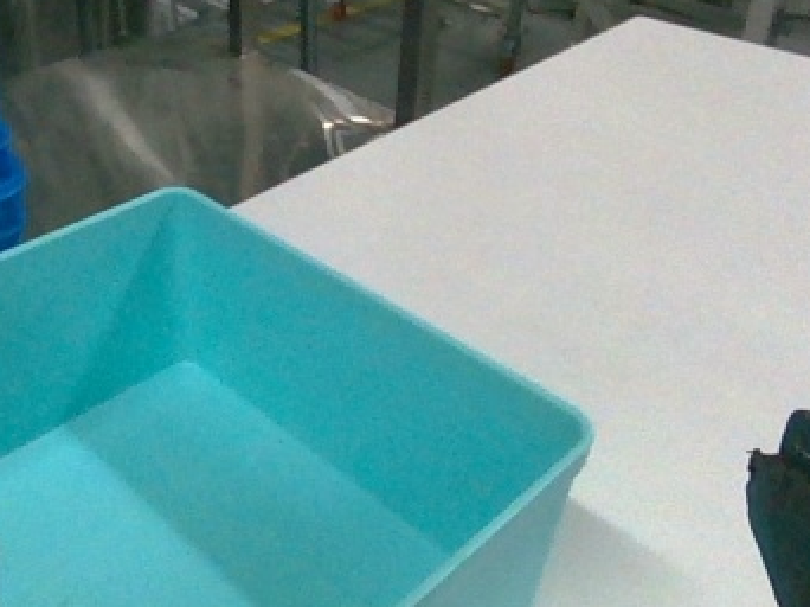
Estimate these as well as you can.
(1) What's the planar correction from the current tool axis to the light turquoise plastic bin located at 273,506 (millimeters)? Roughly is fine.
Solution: left: 18, down: 253
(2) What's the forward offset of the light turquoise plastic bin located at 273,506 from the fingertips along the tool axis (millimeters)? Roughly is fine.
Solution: 223
